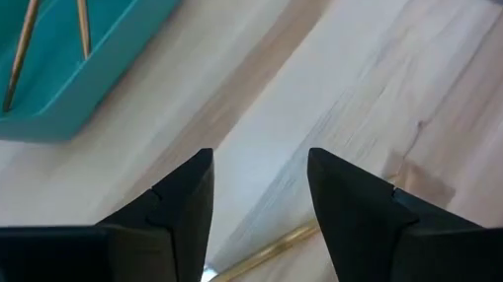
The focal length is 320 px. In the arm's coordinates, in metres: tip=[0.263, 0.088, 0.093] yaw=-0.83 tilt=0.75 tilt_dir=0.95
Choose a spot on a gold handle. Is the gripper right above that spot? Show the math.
Gold handle: at (281, 246)
Spot straight below the gripper: (280, 195)
Offset right in the picture ≈ -0.001 m
Offset up in the picture ≈ -0.029 m
Picture right, in the arm's axes = (cos(yaw), sin(yaw)) = (cos(-0.83), sin(-0.83)) = (0.675, -0.738)
Picture up, in the arm's axes = (-sin(yaw), cos(yaw)) = (0.738, 0.675)
Move = offset right × picture right + offset up × picture up = -0.001 × (0.675, -0.738) + (-0.029) × (0.738, 0.675) = (-0.022, -0.019) m
Target = tip + move = (0.263, 0.088) + (-0.022, -0.019) = (0.241, 0.069) m
Length of the move = √((-0.022)² + (-0.019)²) = 0.029 m
Lined up (within 0.02 m)? 0.029 ≥ 0.02, so no
